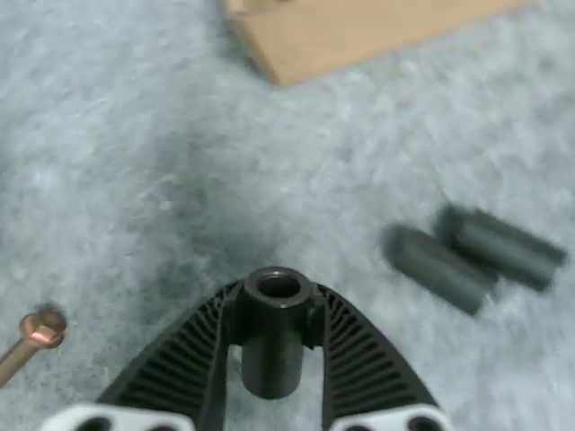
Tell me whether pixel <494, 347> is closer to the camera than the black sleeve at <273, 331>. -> no
